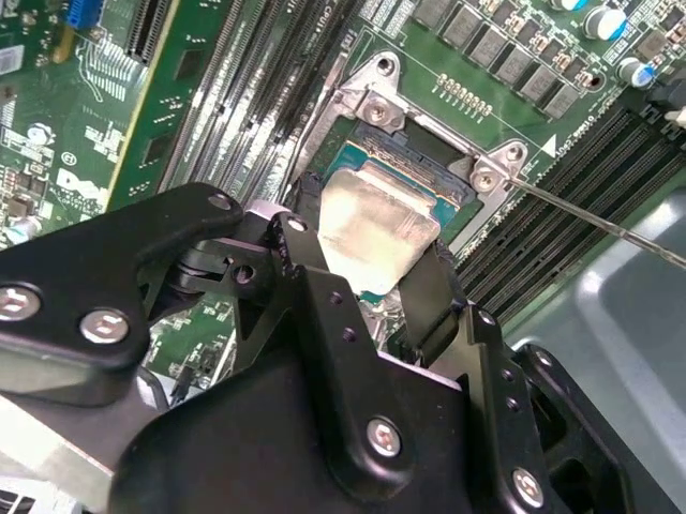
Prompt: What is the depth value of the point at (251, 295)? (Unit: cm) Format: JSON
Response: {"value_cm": 10.6}

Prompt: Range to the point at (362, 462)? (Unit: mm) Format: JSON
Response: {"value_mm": 57}

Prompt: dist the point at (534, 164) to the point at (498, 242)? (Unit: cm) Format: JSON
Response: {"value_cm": 3.2}

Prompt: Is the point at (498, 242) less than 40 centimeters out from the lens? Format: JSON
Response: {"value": true}

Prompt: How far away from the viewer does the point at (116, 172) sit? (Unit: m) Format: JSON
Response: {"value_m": 0.122}

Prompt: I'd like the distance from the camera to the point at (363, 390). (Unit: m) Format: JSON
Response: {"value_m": 0.067}

